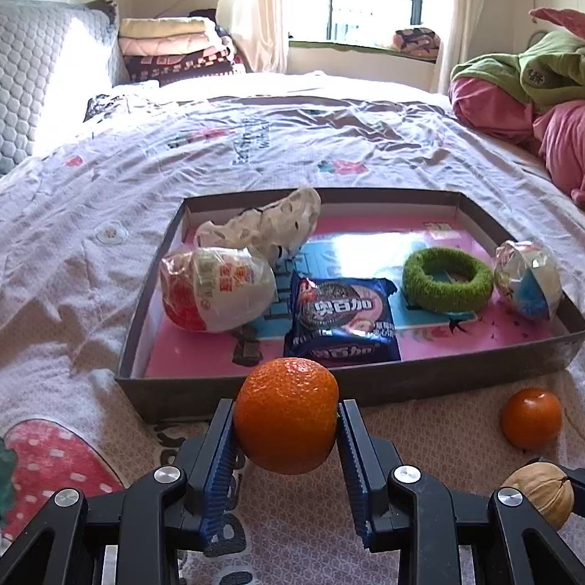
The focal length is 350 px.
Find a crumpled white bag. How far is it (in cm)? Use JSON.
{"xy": [269, 219], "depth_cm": 23.6}
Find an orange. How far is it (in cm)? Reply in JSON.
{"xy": [285, 415], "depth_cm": 10.1}
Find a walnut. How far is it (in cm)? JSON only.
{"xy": [537, 493], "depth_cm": 9.4}
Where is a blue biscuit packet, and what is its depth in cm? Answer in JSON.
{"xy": [341, 320], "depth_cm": 19.4}
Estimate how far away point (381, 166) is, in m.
0.464
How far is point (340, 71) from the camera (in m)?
2.232
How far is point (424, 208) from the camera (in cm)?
34.3
